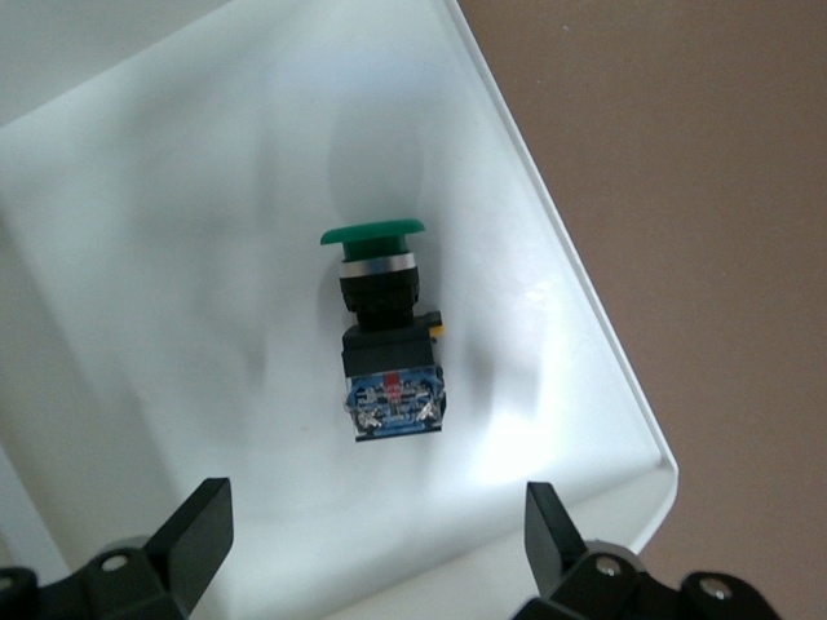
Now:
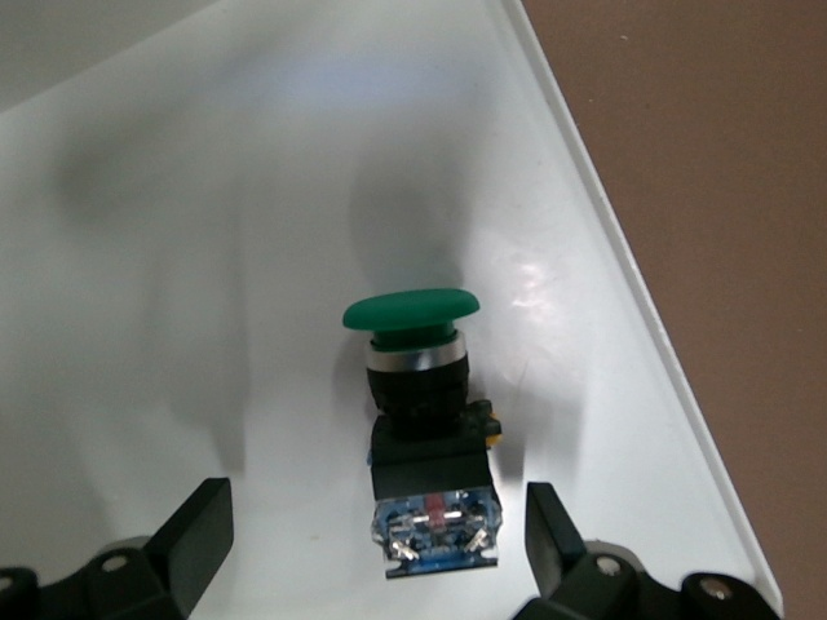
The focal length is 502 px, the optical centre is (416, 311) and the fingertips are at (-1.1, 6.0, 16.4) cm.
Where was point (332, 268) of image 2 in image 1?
[314, 208]
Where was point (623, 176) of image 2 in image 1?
[565, 141]
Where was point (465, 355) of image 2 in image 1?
[416, 267]
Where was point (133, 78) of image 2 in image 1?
[164, 63]
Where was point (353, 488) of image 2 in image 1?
[334, 387]
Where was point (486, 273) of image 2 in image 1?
[435, 212]
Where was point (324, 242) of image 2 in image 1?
[308, 188]
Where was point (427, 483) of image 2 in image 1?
[385, 363]
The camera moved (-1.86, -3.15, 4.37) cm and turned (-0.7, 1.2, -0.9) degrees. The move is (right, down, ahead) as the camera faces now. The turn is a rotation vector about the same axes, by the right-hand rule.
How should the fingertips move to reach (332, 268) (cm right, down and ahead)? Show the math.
Same point in image 1: (314, 208)
Lens distortion: small
Corrected for the turn = (314, 208) rotated by (0.7, -1.2, 0.9) degrees = (304, 199)
Disparity in y = 199 - 268 = -69 px
Pixels from centre = 199 - 311 = -112 px
Depth = (focal length * move down - pixels from centre * move ahead) / disparity = (502 * (-3.15) - (-112) * 4.37) / (-69) = (-1581.3 - (-489.44)) / (-69) = -1091.86 / (-69) = 15.8 cm
Right of the camera = (x - centre x) * depth / focal length = (332 - 416) * 15.8 / 502 = -2.6 cm
Down from the camera = (y - centre y) * depth / focal length = (268 - 311) * 15.8 / 502 = -1.4 cm
From the fingertips = (right, down, depth) - fingertips = (-2.6, -1.4, 15.8) - (-1.1, 6.0, 16.4) = (-1.5, -7.4, -0.6) cm
Would the fingertips close on that exact spot? no
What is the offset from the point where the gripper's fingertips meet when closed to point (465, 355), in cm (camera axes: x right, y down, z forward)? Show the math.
Same point in image 1: (416, 267)
Lens distortion: small
Corrected for the turn = (416, 267) rotated by (0.7, -1.2, 0.9) degrees = (406, 261)
Disparity in y = 261 - 355 = -94 px
Pixels from centre = 261 - 311 = -50 px
Depth = (focal length * move down - pixels from centre * move ahead) / disparity = (502 * (-3.15) - (-50) * 4.37) / (-94) = (-1581.3 - (-218.5)) / (-94) = -1362.8 / (-94) = 14.5 cm
Right of the camera = (x - centre x) * depth / focal length = (465 - 416) * 14.5 / 502 = 1.4 cm
Down from the camera = (y - centre y) * depth / focal length = (355 - 311) * 14.5 / 502 = 1.3 cm
From the fingertips = (right, down, depth) - fingertips = (1.4, 1.3, 14.5) - (-1.1, 6.0, 16.4) = (2.5, -4.7, -1.9) cm
Would the fingertips close on that exact spot? no
